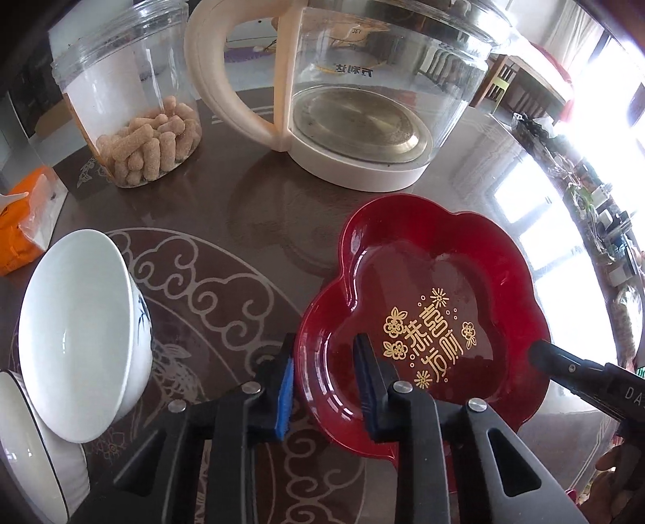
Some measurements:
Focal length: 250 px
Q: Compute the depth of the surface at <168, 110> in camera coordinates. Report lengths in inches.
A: About 5.3 inches
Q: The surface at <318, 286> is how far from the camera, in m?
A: About 0.157 meters
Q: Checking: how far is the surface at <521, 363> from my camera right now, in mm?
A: About 132 millimeters
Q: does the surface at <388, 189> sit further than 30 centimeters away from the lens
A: No
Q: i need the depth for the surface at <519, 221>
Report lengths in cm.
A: About 22.4 centimeters
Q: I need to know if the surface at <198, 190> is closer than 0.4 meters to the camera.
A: Yes
